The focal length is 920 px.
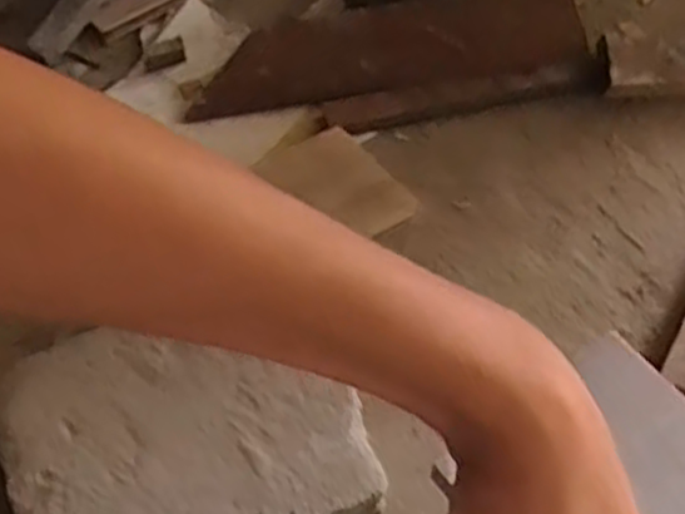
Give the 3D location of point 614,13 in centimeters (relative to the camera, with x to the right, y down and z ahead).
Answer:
(27.6, -24.7, 93.6)

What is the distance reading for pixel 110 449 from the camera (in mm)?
620

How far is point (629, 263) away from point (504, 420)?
0.530 meters

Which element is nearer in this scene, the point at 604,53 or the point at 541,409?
the point at 541,409

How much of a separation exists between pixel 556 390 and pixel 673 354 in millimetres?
470

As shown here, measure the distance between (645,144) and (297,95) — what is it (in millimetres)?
319

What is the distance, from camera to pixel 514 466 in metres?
0.271

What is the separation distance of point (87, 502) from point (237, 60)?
0.455m

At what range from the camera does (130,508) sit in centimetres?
59.8

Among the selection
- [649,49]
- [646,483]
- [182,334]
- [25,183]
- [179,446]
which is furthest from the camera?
[649,49]

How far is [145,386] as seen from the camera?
2.113 ft

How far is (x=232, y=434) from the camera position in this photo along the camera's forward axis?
0.616m

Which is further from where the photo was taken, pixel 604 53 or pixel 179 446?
pixel 604 53

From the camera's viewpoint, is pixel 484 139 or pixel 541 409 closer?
pixel 541 409

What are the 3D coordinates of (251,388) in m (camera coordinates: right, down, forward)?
(-0.065, 0.093, 0.646)

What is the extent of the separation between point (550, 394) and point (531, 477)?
0.026 metres

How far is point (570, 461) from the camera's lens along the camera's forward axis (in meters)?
0.269

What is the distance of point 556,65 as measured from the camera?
2.796ft

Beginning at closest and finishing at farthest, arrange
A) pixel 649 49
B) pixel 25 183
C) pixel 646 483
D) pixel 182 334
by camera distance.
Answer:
pixel 25 183 → pixel 182 334 → pixel 646 483 → pixel 649 49

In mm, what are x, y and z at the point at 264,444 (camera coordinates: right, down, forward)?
(-52, 126, 612)

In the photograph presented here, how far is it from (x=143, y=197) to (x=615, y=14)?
80.5cm

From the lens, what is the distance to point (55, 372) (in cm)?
65.2

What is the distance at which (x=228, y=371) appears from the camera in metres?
0.647
